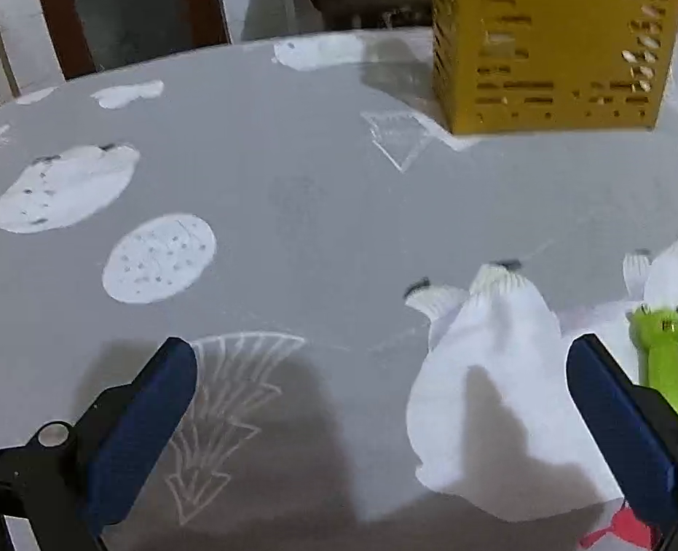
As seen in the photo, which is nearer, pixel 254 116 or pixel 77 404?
pixel 77 404

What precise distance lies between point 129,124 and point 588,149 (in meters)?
0.324

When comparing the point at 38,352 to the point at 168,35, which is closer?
the point at 38,352

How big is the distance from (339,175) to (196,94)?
0.169 meters

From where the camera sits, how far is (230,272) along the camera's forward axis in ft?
0.651

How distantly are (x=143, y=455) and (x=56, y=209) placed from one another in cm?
22.7

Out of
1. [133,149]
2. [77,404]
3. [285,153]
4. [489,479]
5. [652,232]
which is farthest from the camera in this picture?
[133,149]

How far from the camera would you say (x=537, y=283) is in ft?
0.575

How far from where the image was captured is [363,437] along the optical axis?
0.143 metres

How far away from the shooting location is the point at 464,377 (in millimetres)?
153

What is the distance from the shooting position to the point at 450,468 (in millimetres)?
132

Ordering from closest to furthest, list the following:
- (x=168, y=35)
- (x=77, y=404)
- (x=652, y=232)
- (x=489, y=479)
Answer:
(x=489, y=479), (x=77, y=404), (x=652, y=232), (x=168, y=35)

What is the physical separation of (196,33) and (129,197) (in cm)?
138.6

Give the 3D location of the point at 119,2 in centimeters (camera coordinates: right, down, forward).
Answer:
(-78.4, -89.2, 119.9)

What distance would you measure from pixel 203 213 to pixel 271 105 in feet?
0.368

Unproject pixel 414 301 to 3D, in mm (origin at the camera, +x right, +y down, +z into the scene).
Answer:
(30, 11, 178)

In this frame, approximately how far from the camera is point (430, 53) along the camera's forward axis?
0.327m

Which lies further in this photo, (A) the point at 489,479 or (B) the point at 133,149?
(B) the point at 133,149

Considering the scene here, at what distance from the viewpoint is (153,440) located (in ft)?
0.294

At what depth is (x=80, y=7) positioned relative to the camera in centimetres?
117.5

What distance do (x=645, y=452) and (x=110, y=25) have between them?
1.722 metres

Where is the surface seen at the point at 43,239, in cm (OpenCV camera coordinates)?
(-17.9, -1.5, 22.9)

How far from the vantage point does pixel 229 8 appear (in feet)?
4.192
